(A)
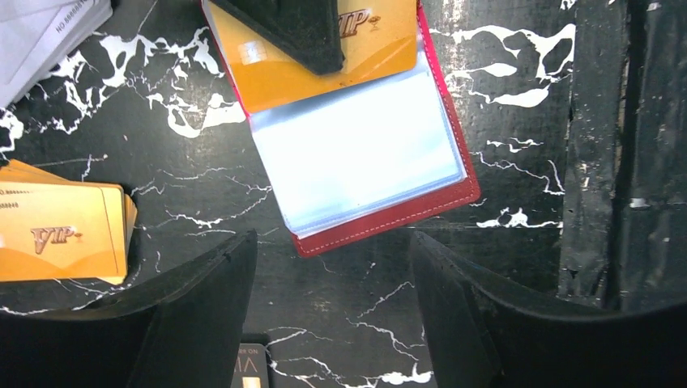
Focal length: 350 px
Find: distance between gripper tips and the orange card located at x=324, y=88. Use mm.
The orange card located at x=324, y=88 is 71 mm away.

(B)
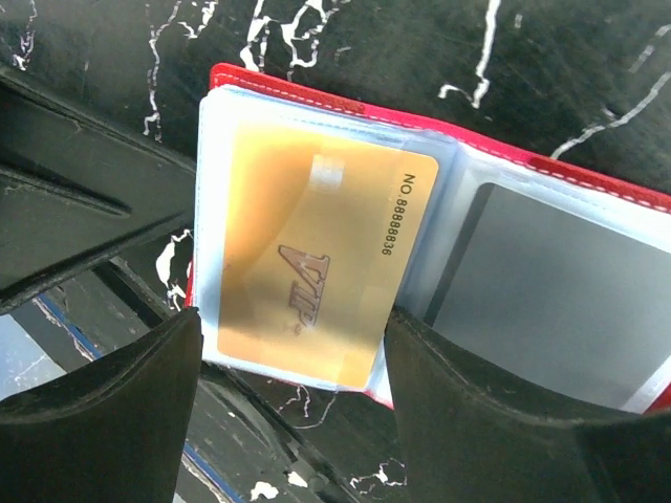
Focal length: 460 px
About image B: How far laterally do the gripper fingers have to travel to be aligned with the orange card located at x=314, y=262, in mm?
7 mm to the right to line up with the orange card located at x=314, y=262.

